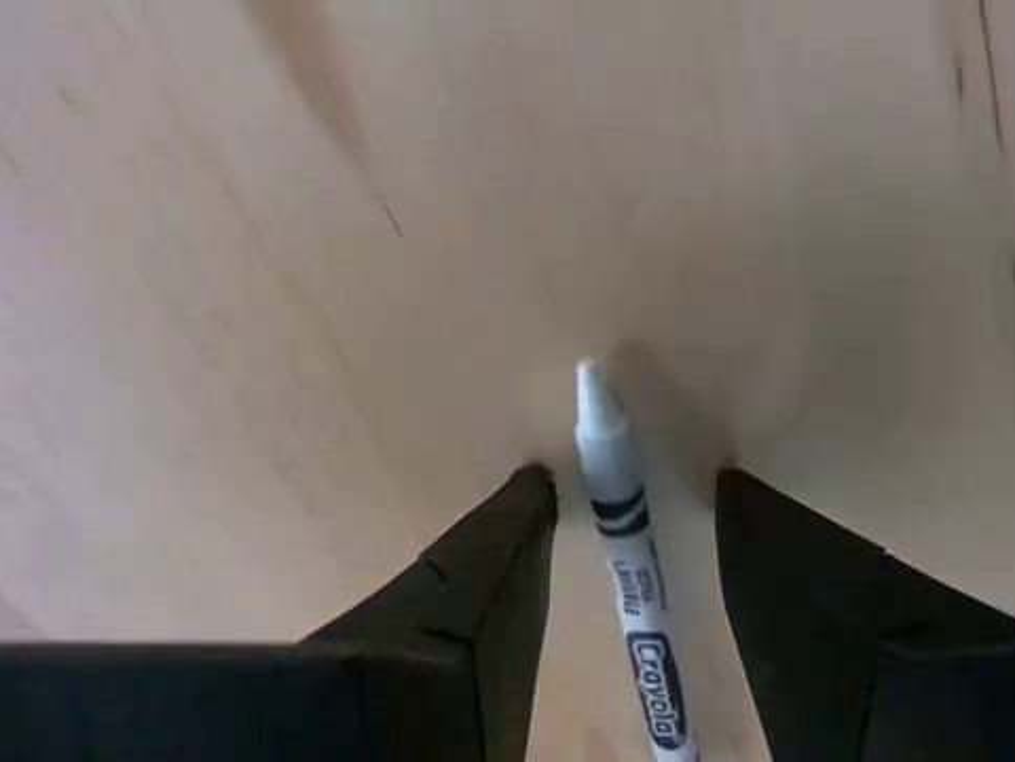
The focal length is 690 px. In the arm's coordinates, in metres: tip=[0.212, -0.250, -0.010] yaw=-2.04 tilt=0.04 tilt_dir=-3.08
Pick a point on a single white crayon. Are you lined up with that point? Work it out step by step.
Single white crayon: at (622, 555)
Going straight down, the gripper lands at: (640, 505)
Gap right in the picture ≈ -0.003 m
Gap up in the picture ≈ -0.005 m
Picture right, in the arm's axes = (cos(yaw), sin(yaw)) = (cos(-2.04), sin(-2.04)) = (-0.452, -0.892)
Picture up, in the arm's axes = (-sin(yaw), cos(yaw)) = (0.892, -0.452)
Move = gap right * picture right + gap up * picture up = -0.003 * (-0.452, -0.892) + (-0.005) * (0.892, -0.452) = (-0.003, 0.005) m
Target = tip + move = (0.212, -0.250) + (-0.003, 0.005) = (0.209, -0.245) m
Distance to move = sqrt((-0.003)^2 + 0.005^2) = 0.006 m
Lined up (within 0.02 m)? 0.006 < 0.02, so yes
